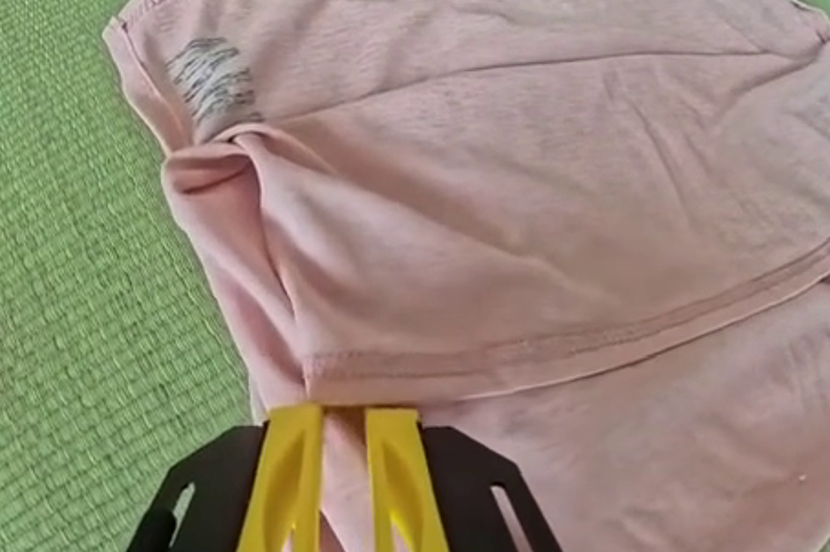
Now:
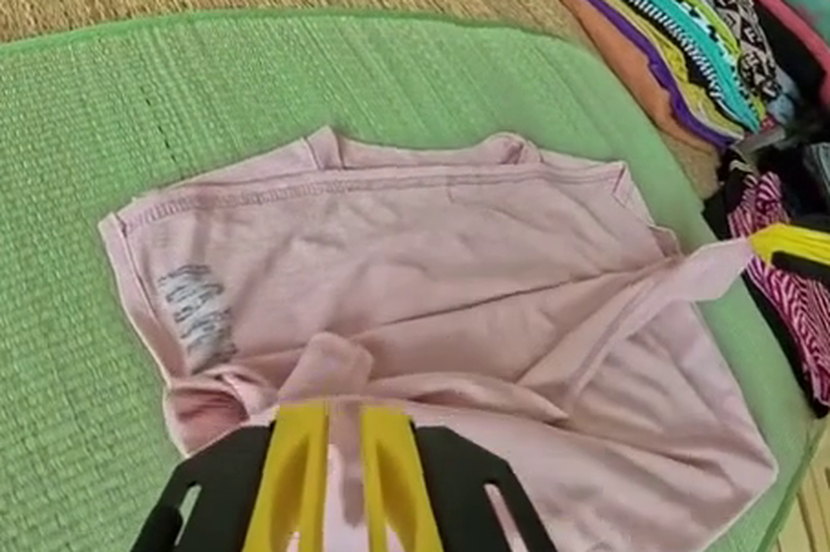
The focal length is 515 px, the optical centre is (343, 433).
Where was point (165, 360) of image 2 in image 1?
[170, 138]
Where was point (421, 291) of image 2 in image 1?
[506, 39]
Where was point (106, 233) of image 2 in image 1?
[109, 35]
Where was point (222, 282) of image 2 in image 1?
[238, 46]
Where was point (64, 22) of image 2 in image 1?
out of view
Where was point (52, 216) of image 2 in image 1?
[54, 38]
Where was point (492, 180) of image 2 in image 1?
out of view
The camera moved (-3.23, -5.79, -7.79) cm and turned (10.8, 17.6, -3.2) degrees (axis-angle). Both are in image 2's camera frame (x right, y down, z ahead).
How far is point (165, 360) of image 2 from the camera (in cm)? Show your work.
In image 1: (170, 138)
Lens distortion: too large to triangulate
Depth ~ 26.1 cm
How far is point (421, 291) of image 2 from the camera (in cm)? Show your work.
In image 1: (506, 39)
Lens distortion: too large to triangulate
Depth ~ 34.0 cm
